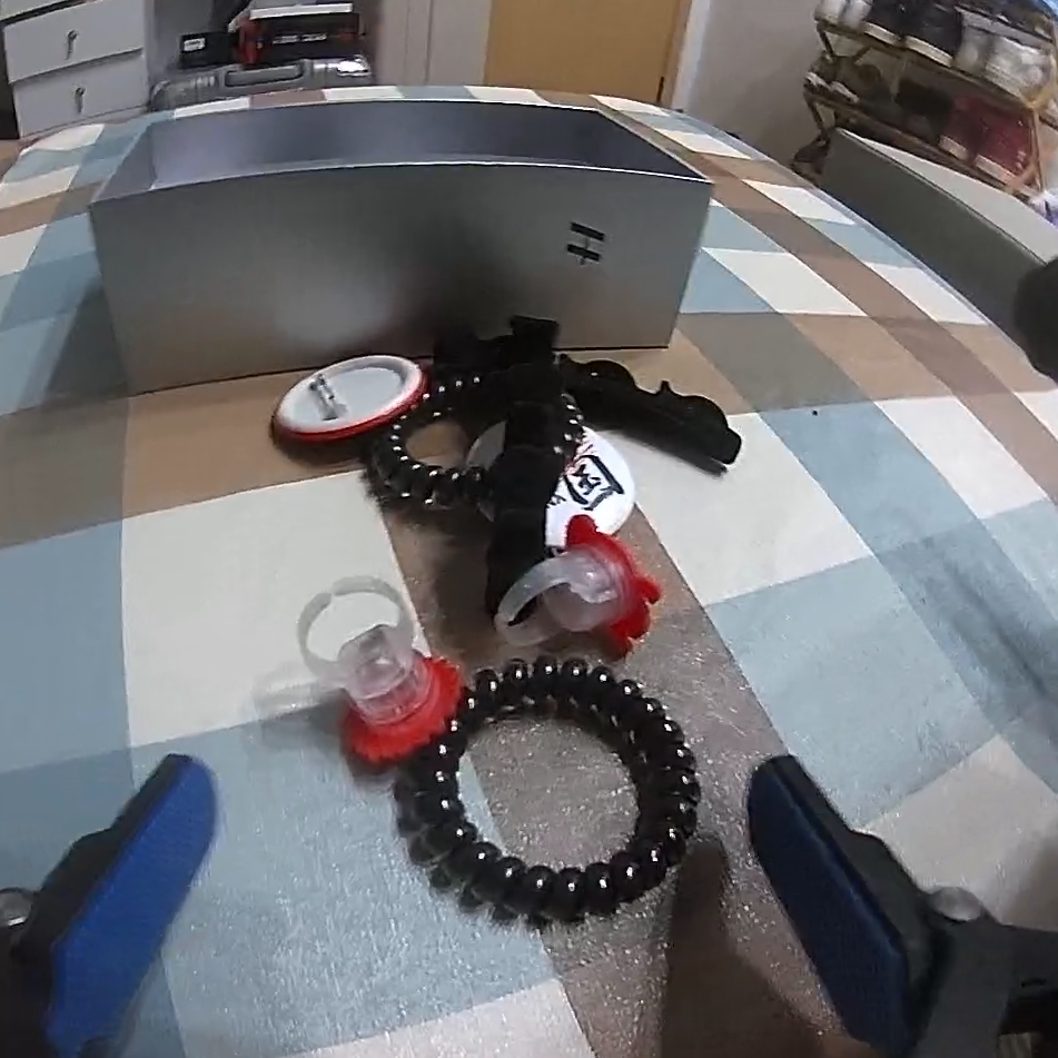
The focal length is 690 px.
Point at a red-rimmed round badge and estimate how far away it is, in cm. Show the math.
Location: (357, 393)
Edge pixels: (274, 423), (425, 372)
Apparent size = sqrt((425 - 274)^2 + (423 - 372)^2) = 159 px
Real size ≈ 4.2 cm
Depth = focal length * real size / apparent size = 690 * 4.2 / 159 = 18.2 cm
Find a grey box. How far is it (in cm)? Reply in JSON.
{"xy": [289, 237], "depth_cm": 16.2}
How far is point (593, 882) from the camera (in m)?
0.107
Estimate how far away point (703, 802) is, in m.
0.123
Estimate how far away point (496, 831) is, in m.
0.116
